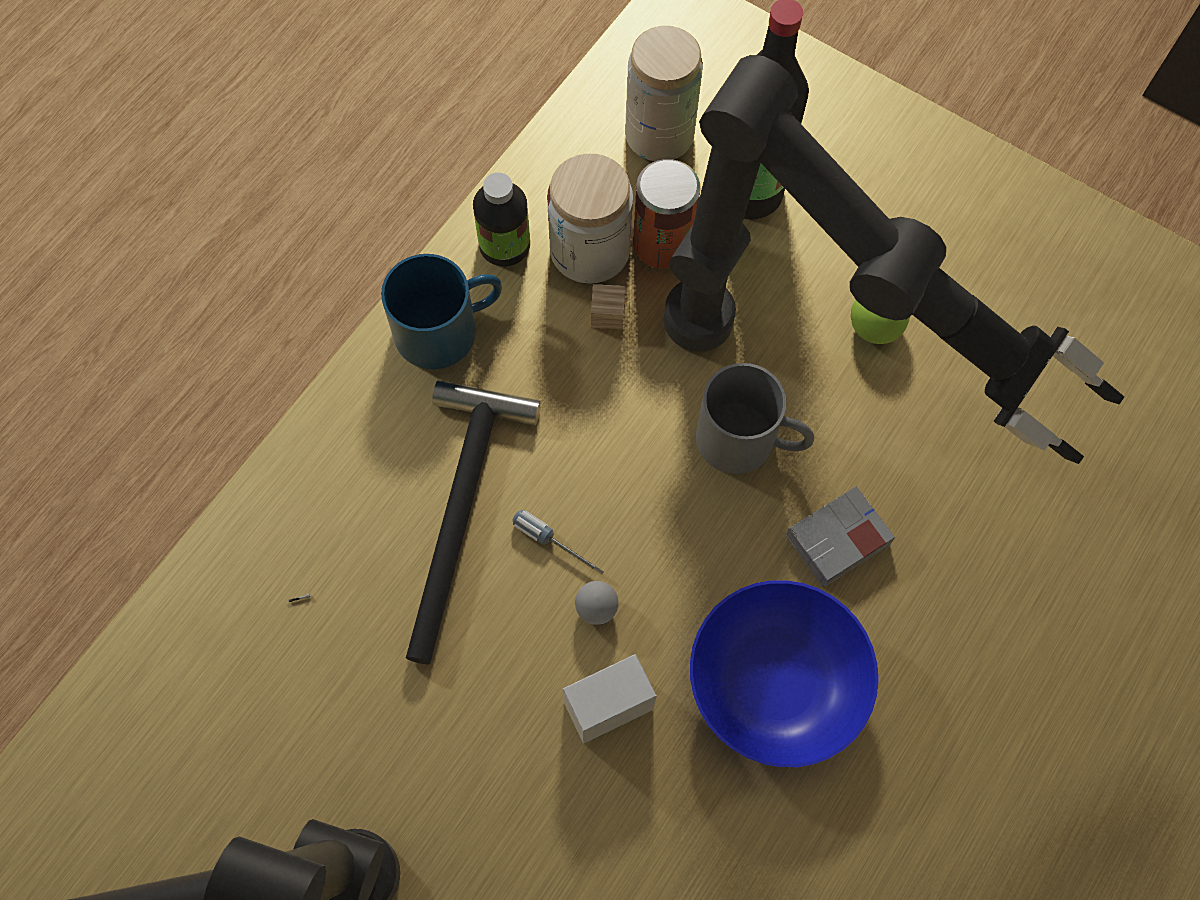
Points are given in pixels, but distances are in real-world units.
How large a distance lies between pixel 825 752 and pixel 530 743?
0.28 m

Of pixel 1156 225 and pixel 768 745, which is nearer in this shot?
pixel 768 745

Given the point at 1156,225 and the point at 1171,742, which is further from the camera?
the point at 1156,225

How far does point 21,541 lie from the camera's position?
6.640ft

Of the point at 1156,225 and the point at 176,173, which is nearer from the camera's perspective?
the point at 1156,225

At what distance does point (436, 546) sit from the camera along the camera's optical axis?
1329 mm

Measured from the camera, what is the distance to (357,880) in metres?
1.09

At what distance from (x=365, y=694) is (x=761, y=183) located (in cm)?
67.1

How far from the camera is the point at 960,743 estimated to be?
4.202 feet

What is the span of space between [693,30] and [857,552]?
67.2 cm

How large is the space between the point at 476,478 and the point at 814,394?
0.37 m

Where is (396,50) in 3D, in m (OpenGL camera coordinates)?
(-0.361, 0.709, -2.360)

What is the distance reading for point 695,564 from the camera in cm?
134.4

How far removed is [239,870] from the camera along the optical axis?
0.90 meters

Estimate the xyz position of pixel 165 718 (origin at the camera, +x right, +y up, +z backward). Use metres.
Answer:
(-0.419, -0.259, -1.284)

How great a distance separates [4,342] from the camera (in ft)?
7.04

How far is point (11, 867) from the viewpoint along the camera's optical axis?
4.045ft
